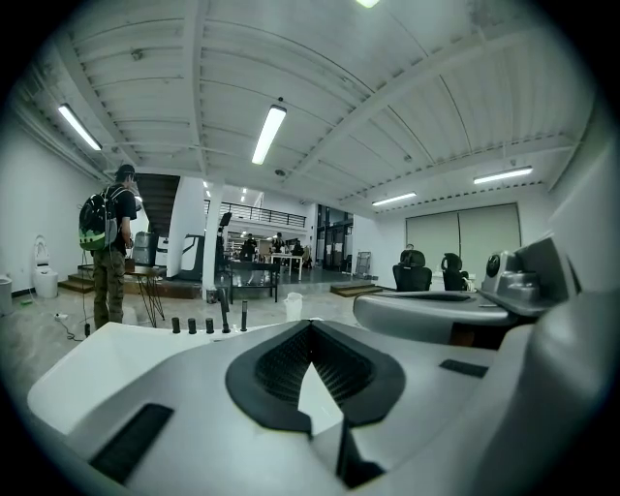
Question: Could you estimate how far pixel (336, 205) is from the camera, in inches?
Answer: 171.3 inches

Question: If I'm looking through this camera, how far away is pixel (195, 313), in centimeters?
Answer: 194.0 centimeters

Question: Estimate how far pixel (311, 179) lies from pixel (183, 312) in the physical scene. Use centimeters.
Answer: 373.8 centimeters

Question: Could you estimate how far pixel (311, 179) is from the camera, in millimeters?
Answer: 3313 millimeters

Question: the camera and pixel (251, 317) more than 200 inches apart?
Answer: no

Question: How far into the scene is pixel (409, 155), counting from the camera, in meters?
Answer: 2.034 meters

